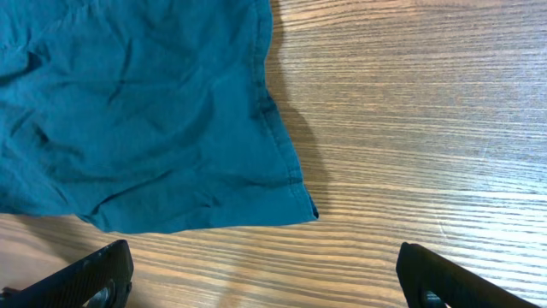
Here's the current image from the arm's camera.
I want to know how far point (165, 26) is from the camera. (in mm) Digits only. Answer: 217
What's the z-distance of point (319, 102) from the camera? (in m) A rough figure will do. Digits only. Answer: 0.21
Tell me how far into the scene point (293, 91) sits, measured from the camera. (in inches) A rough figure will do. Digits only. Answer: 8
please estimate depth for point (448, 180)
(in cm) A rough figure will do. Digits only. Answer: 20
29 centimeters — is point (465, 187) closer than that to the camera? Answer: yes
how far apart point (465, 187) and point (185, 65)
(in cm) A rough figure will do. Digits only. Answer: 23
